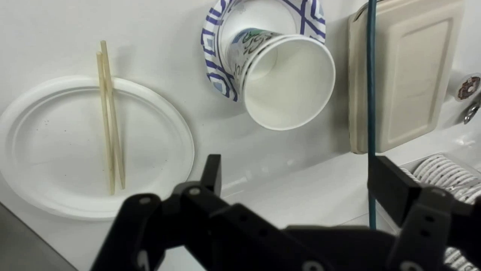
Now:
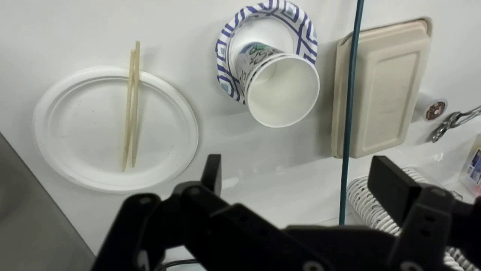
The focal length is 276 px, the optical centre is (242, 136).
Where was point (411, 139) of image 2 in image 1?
[441, 123]
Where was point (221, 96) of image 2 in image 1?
[215, 97]
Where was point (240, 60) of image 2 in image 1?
[232, 51]
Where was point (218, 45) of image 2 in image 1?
[204, 36]
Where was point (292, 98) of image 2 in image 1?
[301, 91]
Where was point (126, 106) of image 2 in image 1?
[103, 121]
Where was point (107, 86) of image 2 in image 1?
[77, 100]
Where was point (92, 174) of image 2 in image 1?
[77, 202]
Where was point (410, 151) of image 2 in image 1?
[438, 136]
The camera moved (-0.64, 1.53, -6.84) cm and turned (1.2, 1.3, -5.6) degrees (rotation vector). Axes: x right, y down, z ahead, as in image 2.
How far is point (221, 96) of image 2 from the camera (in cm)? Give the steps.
Same point in image 1: (215, 97)
Lens distortion: small
Without the rotation = (215, 97) rotated by (-1.2, -1.3, 5.6) degrees = (212, 100)
Disparity in x = 212 - 221 = -9 px, too small to triangulate
Depth by eye: about 43.7 cm
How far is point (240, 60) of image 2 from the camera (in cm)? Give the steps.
Same point in image 1: (232, 51)
Lens distortion: small
Without the rotation = (232, 51) rotated by (-1.2, -1.3, 5.6) degrees = (234, 56)
Disparity in x = 234 - 240 = -6 px, too small to triangulate
Depth by eye: about 37.5 cm
